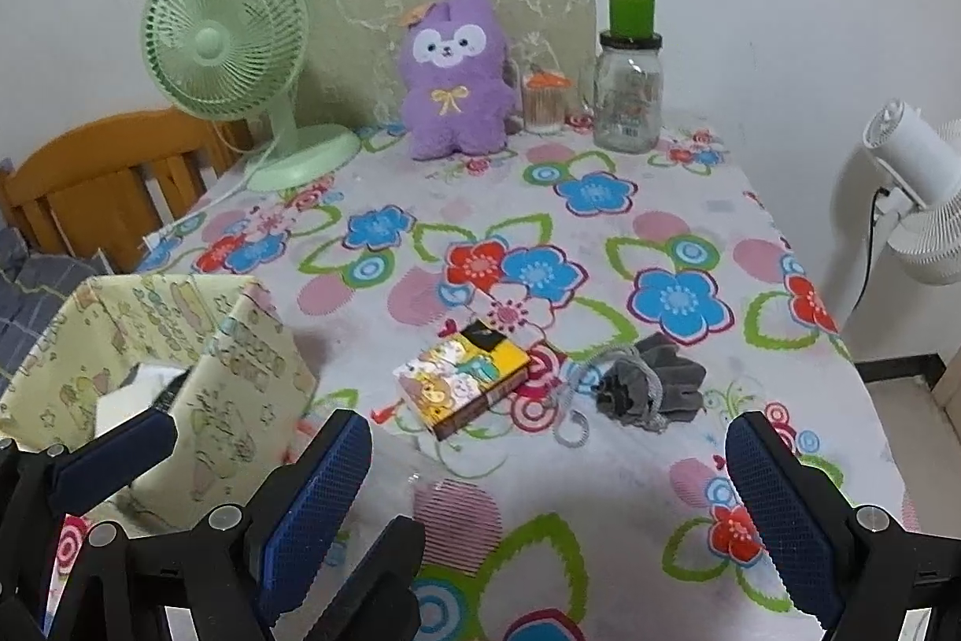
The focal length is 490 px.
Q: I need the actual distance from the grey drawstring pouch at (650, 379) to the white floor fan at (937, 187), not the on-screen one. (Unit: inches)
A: The grey drawstring pouch at (650, 379) and the white floor fan at (937, 187) are 23.4 in apart.
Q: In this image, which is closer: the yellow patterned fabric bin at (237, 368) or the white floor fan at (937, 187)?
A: Checking the yellow patterned fabric bin at (237, 368) against the white floor fan at (937, 187), the one with less depth is the yellow patterned fabric bin.
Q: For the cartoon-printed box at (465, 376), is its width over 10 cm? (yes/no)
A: no
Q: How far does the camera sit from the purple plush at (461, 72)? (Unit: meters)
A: In this image, the depth of the purple plush at (461, 72) is roughly 0.525 m.
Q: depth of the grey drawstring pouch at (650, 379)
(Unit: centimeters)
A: The grey drawstring pouch at (650, 379) lies at roughly 25.9 cm from the camera.
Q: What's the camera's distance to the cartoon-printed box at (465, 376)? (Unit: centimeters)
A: Along the camera's viewing axis, the cartoon-printed box at (465, 376) is 28.0 cm out.
